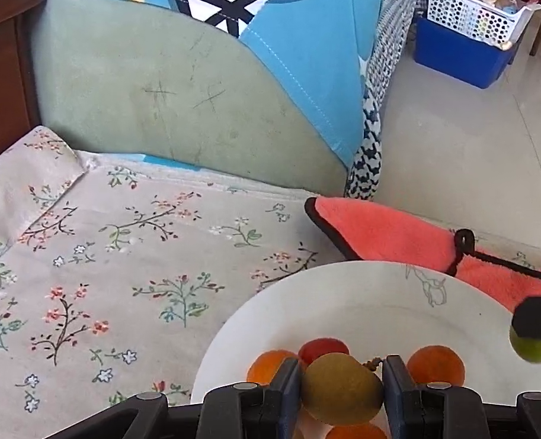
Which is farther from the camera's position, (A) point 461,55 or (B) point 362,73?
(A) point 461,55

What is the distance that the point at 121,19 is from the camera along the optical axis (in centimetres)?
32.9

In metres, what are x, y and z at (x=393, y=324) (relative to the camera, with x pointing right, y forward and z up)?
(0.072, 0.249, -0.062)

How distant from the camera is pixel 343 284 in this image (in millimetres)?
265

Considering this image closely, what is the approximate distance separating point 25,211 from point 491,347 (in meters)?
0.355

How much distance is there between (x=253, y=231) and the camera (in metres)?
0.332

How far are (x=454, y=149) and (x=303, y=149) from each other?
887 millimetres

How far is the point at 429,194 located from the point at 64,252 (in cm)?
80.7

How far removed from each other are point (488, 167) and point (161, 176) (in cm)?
95.2

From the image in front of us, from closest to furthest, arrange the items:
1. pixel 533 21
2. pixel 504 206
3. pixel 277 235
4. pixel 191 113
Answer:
pixel 277 235, pixel 191 113, pixel 504 206, pixel 533 21

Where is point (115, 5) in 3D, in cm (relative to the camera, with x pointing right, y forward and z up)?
(-13.4, 32.2, 17.8)

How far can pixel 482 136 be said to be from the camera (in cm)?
119.3

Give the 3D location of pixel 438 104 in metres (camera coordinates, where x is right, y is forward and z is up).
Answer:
(0.532, 1.338, 0.386)

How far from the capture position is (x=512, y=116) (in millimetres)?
1341

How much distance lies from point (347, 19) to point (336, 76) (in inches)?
1.75

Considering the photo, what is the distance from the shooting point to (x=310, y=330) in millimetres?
245

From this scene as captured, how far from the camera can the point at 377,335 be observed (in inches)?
9.61

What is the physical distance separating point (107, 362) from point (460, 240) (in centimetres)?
24.2

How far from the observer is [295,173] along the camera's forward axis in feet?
1.226

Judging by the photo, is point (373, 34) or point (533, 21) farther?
point (533, 21)

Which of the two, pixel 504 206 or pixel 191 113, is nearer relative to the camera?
pixel 191 113

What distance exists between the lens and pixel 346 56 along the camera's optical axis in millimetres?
308

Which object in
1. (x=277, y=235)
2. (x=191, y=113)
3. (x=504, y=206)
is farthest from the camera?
(x=504, y=206)
